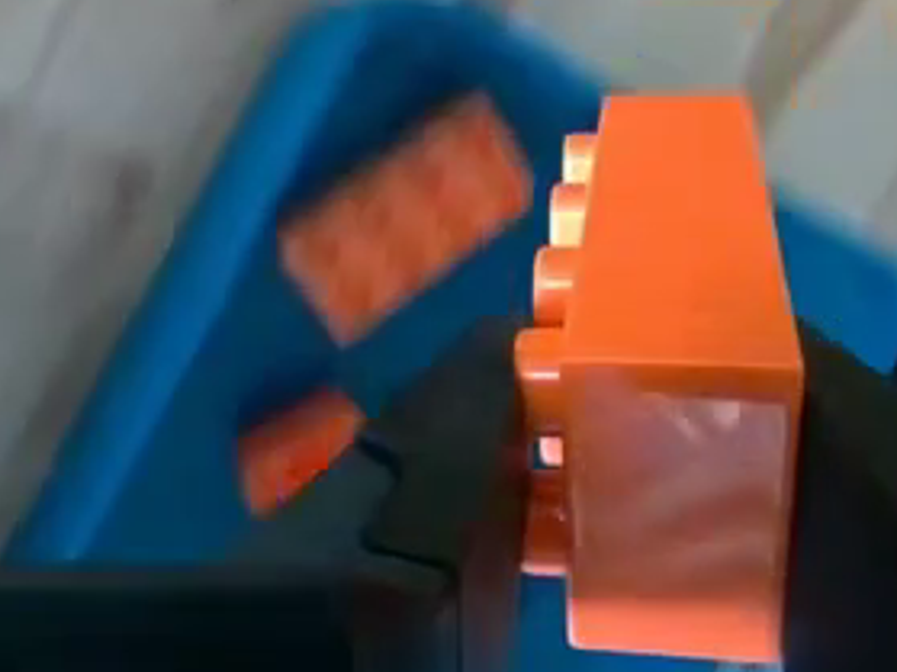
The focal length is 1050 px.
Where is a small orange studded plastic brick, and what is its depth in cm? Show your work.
Position in the image: (380, 239)
Opposite edges: (306, 294), (513, 141)
Apparent size = √((513 − 306)² + (294 − 141)²) = 257 px
True size ≈ 6.6 cm
Distance from the camera = focal length × true size ÷ apparent size = 1050 × 6.6 ÷ 257 = 27.0 cm
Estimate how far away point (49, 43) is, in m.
0.241
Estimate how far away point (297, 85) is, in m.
0.221
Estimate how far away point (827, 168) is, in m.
0.354
